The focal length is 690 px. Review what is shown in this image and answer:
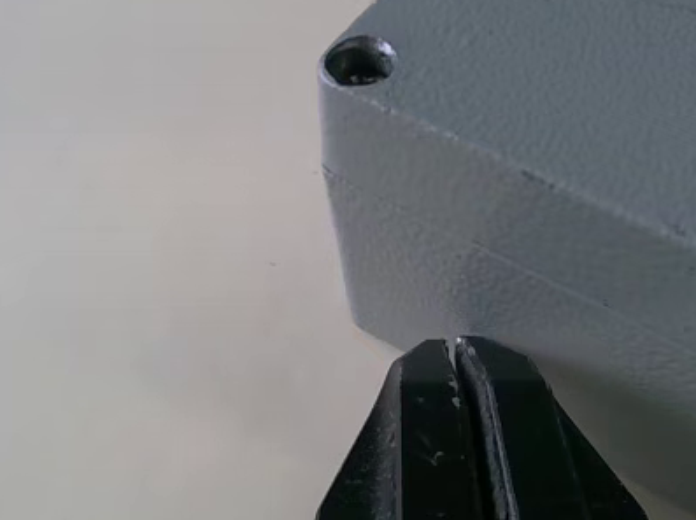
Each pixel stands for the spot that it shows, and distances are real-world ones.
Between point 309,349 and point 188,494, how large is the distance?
0.03 m

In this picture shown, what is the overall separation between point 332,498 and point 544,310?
0.04 meters

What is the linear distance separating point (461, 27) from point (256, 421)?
0.07m

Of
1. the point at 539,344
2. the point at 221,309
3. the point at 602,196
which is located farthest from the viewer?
the point at 221,309

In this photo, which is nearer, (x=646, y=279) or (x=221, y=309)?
(x=646, y=279)

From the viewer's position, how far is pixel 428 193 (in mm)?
79

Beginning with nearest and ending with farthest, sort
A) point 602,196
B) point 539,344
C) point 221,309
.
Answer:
1. point 602,196
2. point 539,344
3. point 221,309

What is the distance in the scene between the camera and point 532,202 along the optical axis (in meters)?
0.07

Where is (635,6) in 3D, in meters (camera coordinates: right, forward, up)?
(0.034, 0.082, 0.030)

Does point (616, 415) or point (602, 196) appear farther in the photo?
point (616, 415)

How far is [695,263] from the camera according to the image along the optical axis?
6.3 centimetres

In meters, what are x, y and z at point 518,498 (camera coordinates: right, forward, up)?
(0.016, 0.061, -0.022)

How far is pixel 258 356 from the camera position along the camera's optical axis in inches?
4.81

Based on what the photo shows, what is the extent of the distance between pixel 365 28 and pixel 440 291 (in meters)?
0.03

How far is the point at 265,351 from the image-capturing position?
0.402ft

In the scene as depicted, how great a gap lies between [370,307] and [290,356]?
0.02 meters

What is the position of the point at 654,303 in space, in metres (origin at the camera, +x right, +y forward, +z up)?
(0.032, 0.070, -0.005)

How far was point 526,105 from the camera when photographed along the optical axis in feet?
0.24

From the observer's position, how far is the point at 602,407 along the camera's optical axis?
0.09 metres

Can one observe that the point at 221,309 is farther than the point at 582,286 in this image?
Yes

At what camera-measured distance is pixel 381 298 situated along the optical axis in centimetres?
10.6

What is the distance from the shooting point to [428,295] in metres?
0.10
